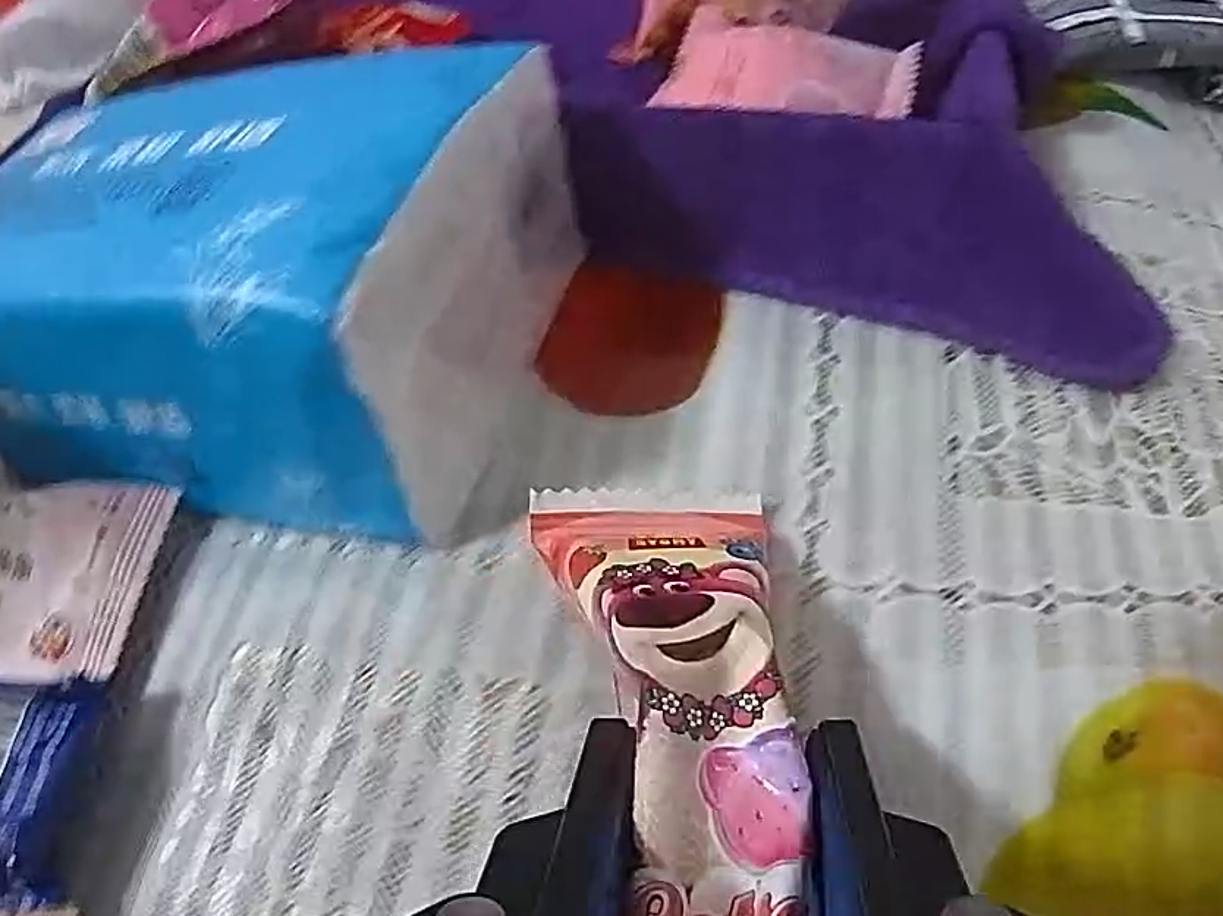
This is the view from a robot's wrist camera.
[request] Please compute the straight-line distance between the blue tissue pack located at (x=277, y=290) and the long pink bear-print snack located at (x=758, y=787). (in millimetres) Roughly is fine. Don't use digits.
[reply] ninety-five millimetres
[request] From this vantage point, how far off is the long pink bear-print snack located at (x=758, y=787) (millimetres)? Roughly is fine. Don't use digits.
[reply] one hundred three millimetres
[request] How far should the jaws open to grab the long pink bear-print snack located at (x=758, y=787) (millimetres)? Roughly is fine. Don't use digits.
[reply] twelve millimetres
